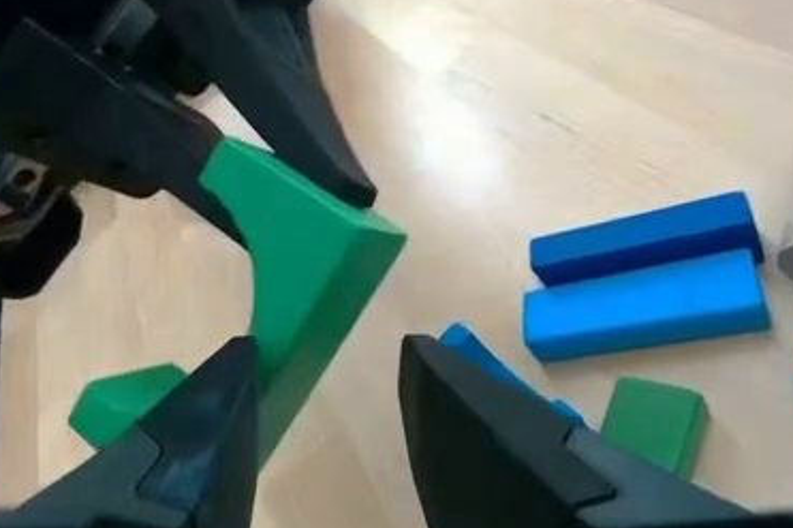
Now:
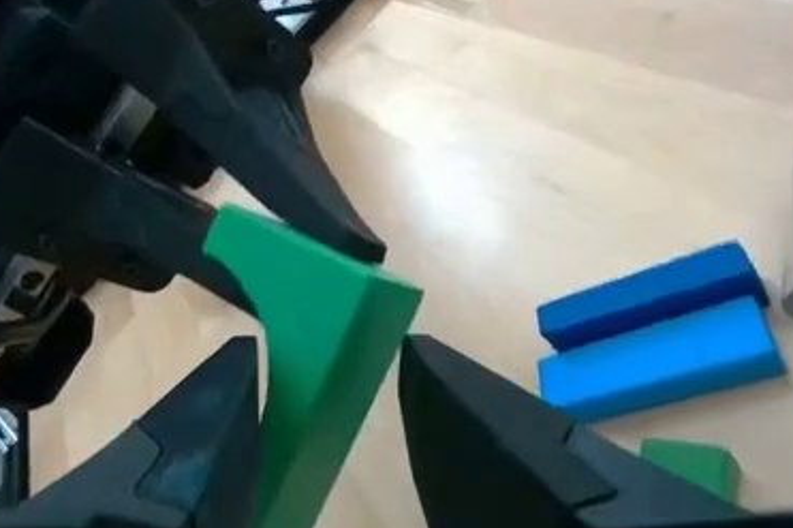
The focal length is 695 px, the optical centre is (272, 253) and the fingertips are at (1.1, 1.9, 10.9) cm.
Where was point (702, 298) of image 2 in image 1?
[698, 246]
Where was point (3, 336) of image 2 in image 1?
out of view
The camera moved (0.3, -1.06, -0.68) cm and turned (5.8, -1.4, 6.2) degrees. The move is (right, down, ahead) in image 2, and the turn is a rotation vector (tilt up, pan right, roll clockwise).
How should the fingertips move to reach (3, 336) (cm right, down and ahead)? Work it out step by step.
Match in image 1: out of view, so can't triangulate
Depth ~ 18.2 cm
Right of the camera = (x - centre x) * depth / focal length = (3 - 272) * 18.2 / 695 = -7.0 cm
Down from the camera = (y - centre y) * depth / focal length = (336 - 253) * 18.2 / 695 = 2.2 cm
From the fingertips = (right, down, depth) - fingertips = (-7.0, 2.2, 18.2) - (1.1, 1.9, 10.9) = (-8.1, 0.3, 7.3) cm
Between the fingers? no
